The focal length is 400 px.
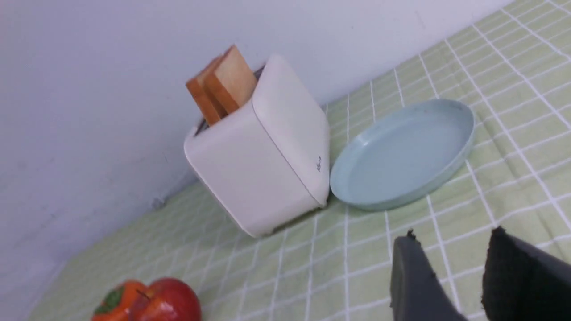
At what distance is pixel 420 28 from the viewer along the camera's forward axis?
734 mm

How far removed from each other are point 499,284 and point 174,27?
78.1cm

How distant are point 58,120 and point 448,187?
83.1 cm

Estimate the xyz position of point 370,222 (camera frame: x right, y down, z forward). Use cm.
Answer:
(8.5, 6.1, 45.3)

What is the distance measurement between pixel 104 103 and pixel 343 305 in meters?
0.709

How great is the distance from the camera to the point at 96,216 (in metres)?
1.036

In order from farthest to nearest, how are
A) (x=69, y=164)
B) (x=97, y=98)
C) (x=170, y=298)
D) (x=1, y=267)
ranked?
(x=1, y=267)
(x=69, y=164)
(x=97, y=98)
(x=170, y=298)

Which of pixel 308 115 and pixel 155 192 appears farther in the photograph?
pixel 155 192

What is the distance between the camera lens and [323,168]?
1.722ft

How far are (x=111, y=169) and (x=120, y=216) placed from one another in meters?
0.140

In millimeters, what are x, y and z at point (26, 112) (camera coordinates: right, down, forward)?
(-583, -121, 884)

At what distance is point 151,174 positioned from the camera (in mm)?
952

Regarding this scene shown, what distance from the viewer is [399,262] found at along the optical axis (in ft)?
0.313

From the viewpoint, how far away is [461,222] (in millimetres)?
373

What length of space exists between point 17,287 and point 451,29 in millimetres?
1338

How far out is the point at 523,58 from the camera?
0.525m

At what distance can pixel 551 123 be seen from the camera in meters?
0.402

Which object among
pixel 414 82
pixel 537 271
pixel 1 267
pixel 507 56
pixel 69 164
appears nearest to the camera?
pixel 537 271

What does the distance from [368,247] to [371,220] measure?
42 mm

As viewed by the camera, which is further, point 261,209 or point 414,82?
point 414,82

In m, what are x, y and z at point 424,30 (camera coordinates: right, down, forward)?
(0.235, -0.248, 0.735)

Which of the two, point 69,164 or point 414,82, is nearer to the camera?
point 414,82

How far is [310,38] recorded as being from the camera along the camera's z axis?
759mm
